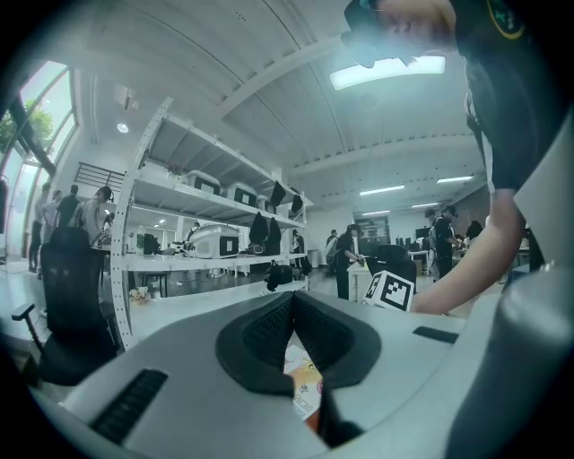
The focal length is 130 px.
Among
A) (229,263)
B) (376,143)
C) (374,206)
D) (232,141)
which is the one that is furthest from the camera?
(374,206)

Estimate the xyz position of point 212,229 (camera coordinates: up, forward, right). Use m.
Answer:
(-0.009, 0.913, -0.560)

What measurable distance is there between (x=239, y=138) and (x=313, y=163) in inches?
63.31

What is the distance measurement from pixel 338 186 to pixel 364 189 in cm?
94.7

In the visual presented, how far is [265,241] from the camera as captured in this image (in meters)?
1.358

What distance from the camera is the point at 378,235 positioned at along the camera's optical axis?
5285mm

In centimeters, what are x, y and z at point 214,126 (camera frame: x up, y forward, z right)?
(134.1, 141.6, -98.0)

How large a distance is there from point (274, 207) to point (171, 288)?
2704mm

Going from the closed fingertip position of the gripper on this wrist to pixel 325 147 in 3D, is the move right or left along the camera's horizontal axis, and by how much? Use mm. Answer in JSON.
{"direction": "right", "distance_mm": 663}

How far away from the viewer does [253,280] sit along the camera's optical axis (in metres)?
3.534

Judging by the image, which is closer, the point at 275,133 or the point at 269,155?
the point at 275,133

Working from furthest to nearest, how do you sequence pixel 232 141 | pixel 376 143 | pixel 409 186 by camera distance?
pixel 409 186 > pixel 376 143 > pixel 232 141

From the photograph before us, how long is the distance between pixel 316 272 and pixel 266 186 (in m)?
4.343

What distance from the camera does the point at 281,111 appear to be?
1513 mm

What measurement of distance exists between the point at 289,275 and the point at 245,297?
32.51 inches

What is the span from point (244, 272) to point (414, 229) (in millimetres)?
7083

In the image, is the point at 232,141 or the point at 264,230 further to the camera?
the point at 232,141

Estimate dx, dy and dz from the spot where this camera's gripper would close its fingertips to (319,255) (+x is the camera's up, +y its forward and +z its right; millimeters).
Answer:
(-1090, 5245, 1244)

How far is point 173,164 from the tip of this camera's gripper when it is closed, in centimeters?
96.4

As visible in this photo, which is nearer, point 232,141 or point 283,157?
point 232,141

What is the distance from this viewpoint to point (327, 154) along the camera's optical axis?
2462 mm

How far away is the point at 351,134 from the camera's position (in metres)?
1.896

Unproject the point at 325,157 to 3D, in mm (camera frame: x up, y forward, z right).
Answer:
(1450, 2547, 742)

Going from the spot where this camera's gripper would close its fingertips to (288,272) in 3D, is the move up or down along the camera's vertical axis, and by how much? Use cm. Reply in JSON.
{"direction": "down", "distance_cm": 58.8}

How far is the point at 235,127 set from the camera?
5.308 feet

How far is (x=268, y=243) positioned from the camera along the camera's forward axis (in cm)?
134.8

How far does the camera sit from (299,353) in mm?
427
